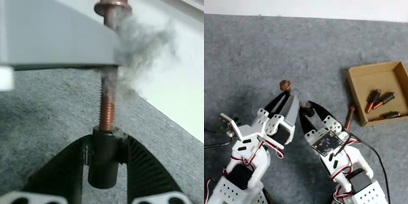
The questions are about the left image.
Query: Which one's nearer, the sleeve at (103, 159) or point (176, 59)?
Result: the sleeve at (103, 159)
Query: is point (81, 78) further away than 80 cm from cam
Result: no
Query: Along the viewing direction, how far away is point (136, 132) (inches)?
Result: approx. 14.1 in
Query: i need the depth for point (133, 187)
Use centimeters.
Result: approx. 8.2 cm
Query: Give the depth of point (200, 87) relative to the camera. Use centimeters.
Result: approx. 40.6 cm
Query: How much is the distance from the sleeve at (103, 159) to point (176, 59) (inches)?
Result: approx. 14.7 in
